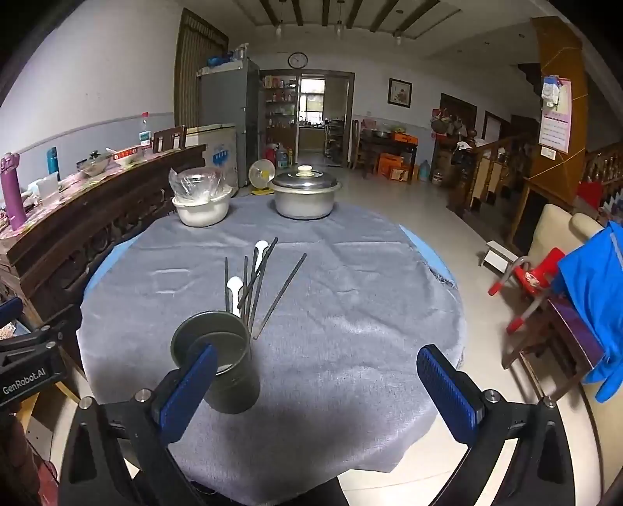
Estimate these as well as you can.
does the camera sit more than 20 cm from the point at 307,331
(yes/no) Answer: yes
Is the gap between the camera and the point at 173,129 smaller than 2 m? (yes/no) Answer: yes
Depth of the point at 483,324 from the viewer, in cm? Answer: About 118.3 cm.
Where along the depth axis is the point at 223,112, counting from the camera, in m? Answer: Estimated at 2.353 m.
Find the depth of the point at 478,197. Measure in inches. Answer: Looks like 103.3 in.
